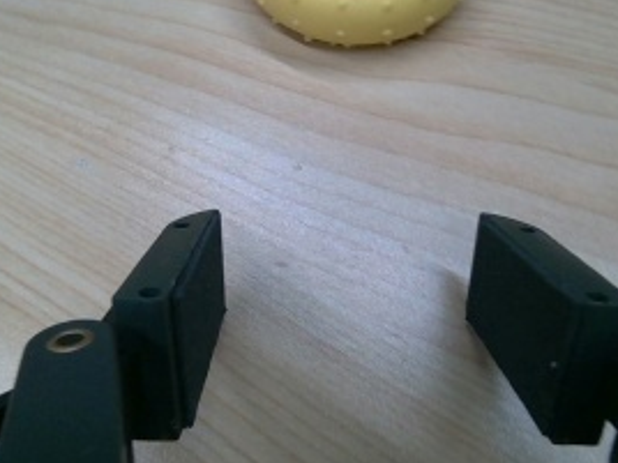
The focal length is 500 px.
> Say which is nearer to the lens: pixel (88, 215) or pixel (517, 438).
It looks like pixel (517, 438) is nearer.
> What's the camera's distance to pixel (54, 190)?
It's about 12.4 centimetres away.
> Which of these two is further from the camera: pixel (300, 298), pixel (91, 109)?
That would be pixel (91, 109).
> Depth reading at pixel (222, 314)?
It's 10.7 centimetres away.
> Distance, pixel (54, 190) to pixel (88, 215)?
~1.3 centimetres
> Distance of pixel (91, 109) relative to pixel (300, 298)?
Approximately 7.9 centimetres.
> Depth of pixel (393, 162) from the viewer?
Roughly 12.6 centimetres.
